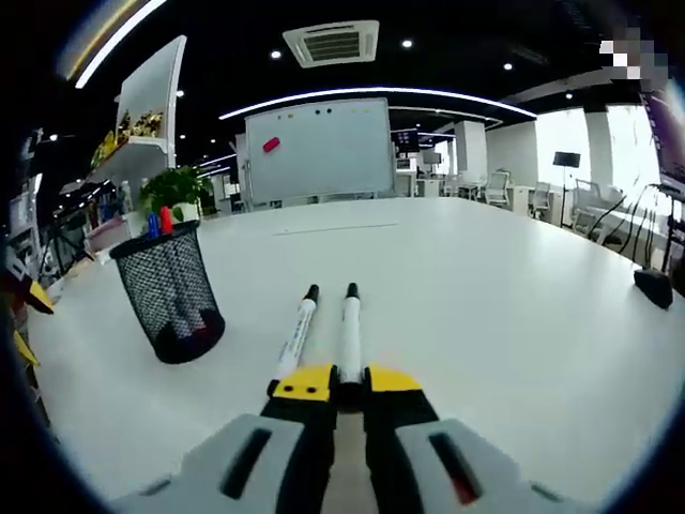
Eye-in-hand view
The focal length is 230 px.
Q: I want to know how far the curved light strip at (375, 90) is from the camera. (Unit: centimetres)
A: 315.0 cm
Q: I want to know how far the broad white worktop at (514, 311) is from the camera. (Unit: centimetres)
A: 15.9 cm
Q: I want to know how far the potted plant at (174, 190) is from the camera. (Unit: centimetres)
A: 64.5 cm
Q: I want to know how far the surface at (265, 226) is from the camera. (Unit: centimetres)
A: 61.7 cm
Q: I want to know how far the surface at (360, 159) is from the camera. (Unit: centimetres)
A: 122.1 cm
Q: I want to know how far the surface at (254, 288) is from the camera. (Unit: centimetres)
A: 24.6 cm
